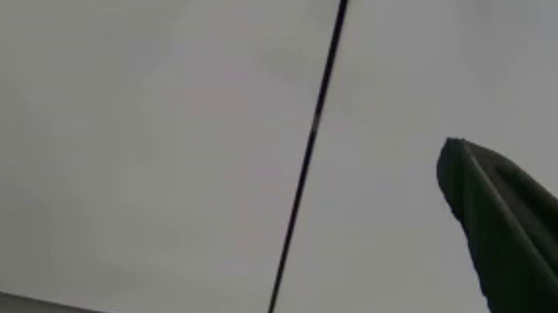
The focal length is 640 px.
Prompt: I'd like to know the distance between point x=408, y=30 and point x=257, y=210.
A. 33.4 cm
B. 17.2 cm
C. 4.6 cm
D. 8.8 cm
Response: B

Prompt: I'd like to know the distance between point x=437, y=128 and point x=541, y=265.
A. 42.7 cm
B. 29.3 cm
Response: B

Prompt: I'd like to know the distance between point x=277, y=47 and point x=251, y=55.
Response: 1.5 cm

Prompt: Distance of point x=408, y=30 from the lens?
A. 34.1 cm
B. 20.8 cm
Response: A

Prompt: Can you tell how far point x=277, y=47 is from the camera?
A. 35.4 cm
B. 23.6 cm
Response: A

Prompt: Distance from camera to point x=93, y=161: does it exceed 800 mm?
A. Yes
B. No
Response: B

